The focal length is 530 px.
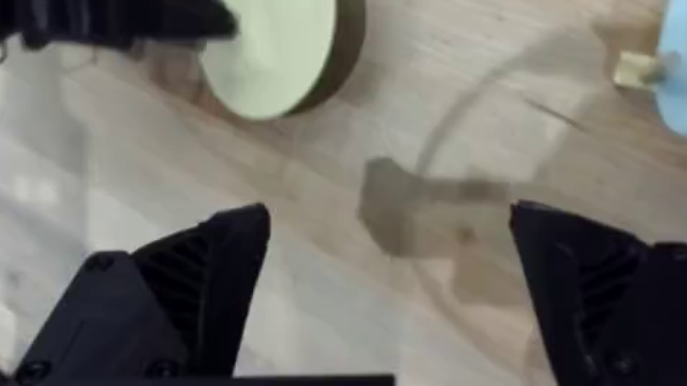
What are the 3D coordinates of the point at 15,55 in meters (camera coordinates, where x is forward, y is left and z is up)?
(0.416, 0.246, 0.104)

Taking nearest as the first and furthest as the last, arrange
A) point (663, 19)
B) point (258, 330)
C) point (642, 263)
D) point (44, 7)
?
1. point (642, 263)
2. point (663, 19)
3. point (44, 7)
4. point (258, 330)

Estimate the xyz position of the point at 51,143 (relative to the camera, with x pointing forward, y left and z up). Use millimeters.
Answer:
(417, 219, 37)

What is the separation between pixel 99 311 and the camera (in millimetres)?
132

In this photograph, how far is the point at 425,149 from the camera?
1.008 ft

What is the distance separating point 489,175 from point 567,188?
0.140ft

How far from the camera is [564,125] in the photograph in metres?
0.276

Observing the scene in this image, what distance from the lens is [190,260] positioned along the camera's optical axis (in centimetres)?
15.7

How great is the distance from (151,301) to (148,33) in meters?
0.206

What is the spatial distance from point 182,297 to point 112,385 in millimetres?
39

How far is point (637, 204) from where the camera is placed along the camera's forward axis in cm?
26.8

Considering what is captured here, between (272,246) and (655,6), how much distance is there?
26.3 centimetres

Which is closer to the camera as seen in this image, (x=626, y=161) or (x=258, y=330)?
(x=626, y=161)

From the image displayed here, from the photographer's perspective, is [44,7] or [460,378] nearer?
[44,7]

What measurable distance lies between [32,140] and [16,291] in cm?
12.9

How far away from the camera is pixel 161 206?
0.386 meters

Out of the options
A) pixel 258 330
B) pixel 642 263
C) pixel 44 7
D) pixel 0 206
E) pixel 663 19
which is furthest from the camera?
pixel 0 206

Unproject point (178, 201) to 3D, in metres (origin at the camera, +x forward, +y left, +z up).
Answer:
(0.380, 0.114, -0.006)

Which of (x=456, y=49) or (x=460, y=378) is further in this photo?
(x=460, y=378)

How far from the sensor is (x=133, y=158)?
389 mm

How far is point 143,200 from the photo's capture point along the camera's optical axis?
1.283 feet

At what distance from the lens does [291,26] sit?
312mm

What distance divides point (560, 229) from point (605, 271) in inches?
0.94
